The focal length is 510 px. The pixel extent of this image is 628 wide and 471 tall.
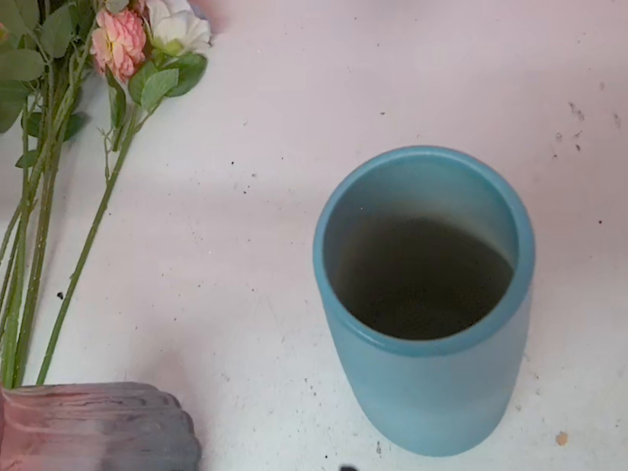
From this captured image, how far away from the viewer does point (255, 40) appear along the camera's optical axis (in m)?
0.530

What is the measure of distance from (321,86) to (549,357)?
28.4 centimetres

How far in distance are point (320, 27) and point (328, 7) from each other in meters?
0.025

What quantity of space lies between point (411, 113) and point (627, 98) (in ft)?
0.523

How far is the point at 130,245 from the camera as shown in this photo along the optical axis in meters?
0.464

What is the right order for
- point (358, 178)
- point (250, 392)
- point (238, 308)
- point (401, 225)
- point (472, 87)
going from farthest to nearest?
1. point (472, 87)
2. point (238, 308)
3. point (250, 392)
4. point (401, 225)
5. point (358, 178)

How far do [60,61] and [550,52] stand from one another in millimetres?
465

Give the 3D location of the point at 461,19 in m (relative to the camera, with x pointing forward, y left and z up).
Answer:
(0.482, -0.133, 0.188)

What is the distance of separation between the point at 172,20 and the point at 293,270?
0.898 feet

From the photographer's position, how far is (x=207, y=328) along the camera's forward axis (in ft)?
1.372

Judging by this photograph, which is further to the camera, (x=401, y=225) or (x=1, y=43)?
(x=1, y=43)

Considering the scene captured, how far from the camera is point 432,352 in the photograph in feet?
0.539

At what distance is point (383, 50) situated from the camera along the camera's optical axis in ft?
1.604

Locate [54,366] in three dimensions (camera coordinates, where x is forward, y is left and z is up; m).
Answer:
(0.435, 0.230, -0.107)

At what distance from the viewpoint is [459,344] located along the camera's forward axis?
0.163 m

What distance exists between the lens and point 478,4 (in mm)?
484

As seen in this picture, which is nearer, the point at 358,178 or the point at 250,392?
the point at 358,178

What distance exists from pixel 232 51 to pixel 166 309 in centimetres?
26.5

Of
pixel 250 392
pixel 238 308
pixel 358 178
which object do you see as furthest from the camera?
pixel 238 308

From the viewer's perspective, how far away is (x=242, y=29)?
0.541m

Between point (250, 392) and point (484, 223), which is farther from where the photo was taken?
point (250, 392)

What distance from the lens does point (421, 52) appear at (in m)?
0.478

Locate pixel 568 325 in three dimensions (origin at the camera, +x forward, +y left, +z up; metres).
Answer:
(0.366, -0.166, -0.054)
